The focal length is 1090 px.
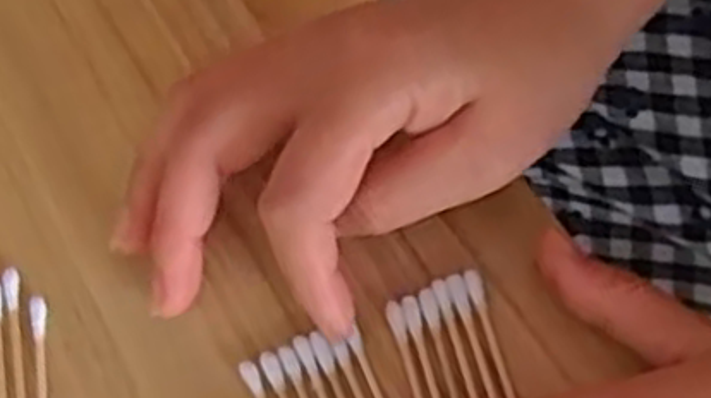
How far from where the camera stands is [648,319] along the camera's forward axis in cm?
30.4

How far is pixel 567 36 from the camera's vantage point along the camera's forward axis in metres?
0.300

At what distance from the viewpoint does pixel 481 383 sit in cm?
30.8

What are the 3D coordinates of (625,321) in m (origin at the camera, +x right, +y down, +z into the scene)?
(0.071, 0.033, 0.306)

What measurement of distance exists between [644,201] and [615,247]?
4.5cm

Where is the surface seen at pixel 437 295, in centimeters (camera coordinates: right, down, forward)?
(2.2, 2.7, 31.7)

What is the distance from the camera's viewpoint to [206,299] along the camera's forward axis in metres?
0.312

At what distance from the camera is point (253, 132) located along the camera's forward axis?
0.293 m

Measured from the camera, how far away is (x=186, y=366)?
30.5cm

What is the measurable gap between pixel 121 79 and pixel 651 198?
0.193 metres

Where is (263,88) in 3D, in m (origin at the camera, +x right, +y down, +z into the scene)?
(-0.025, -0.030, 0.294)

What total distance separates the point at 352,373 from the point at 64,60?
0.450 feet

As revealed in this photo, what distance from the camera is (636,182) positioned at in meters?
0.404

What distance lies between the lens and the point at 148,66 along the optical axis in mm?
348

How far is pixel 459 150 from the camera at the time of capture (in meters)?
0.293
